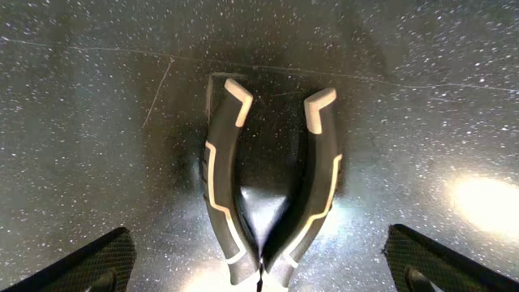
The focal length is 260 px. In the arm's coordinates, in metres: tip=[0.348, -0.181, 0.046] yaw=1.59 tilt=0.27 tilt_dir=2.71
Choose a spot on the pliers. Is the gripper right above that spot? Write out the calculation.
Pliers: pixel (289, 242)
Going straight down, the gripper lands at: (250, 206)
Gap right in the image: about 0.016 m
Gap up in the image: about -0.010 m
Image right, in the arm's axes = (cos(yaw), sin(yaw)) = (cos(1.59), sin(1.59)) = (-0.019, 1.000)
Image up, in the arm's axes = (-sin(yaw), cos(yaw)) = (-1.000, -0.019)
Move = gap right * image right + gap up * image up = 0.016 * (-0.019, 1.000) + (-0.010) * (-1.000, -0.019) = (0.010, 0.016) m
New position = tip + move = (0.348, -0.181) + (0.010, 0.016) = (0.358, -0.165) m
Distance to move = sqrt(0.010^2 + 0.016^2) = 0.019 m
Lined up (within 0.02 m)? 0.019 < 0.02, so yes
